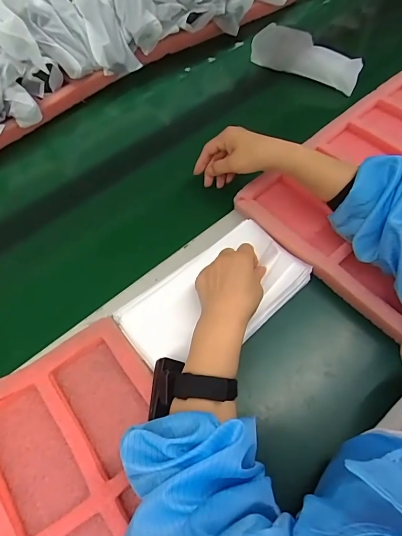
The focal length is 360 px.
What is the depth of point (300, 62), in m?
0.674
